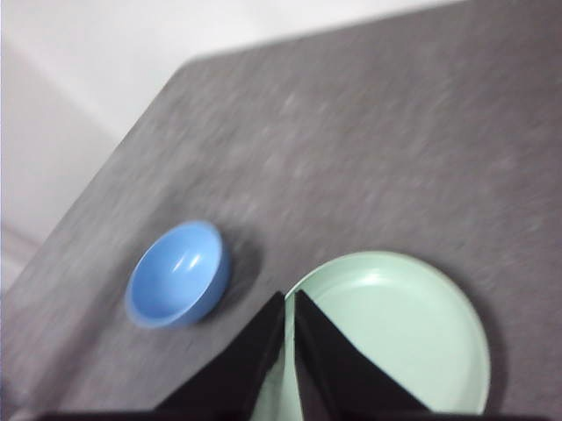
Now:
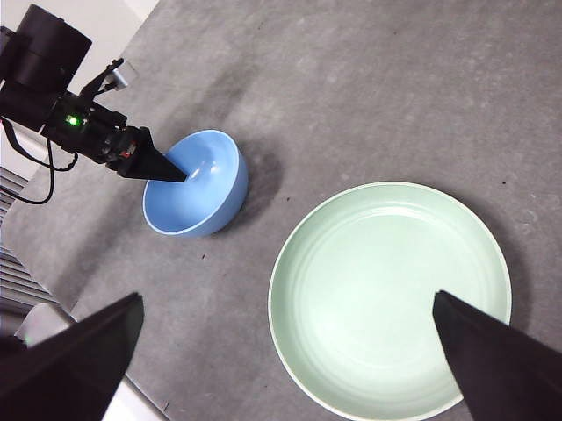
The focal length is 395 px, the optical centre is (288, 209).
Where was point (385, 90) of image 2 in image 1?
[345, 178]
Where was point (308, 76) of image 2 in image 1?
[277, 172]
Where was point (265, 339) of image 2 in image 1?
out of view
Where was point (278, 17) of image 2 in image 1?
[246, 127]
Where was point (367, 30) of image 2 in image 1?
[324, 132]
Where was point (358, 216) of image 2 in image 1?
[337, 288]
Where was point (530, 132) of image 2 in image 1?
[472, 201]
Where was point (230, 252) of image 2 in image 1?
[216, 340]
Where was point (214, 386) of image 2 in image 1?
out of view
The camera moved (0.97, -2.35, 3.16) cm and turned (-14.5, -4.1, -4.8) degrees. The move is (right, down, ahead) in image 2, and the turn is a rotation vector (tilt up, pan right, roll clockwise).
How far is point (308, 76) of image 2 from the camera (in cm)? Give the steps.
Same point in image 1: (277, 172)
Lens distortion: small
Without the rotation = (277, 172) rotated by (14.5, 4.1, 4.8) degrees = (313, 67)
Shift in y = 67 - 76 = -9 px, too small to triangulate
Depth: about 51.2 cm
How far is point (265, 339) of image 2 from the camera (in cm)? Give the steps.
Same point in image 1: out of view, so can't triangulate
Depth: about 38.0 cm
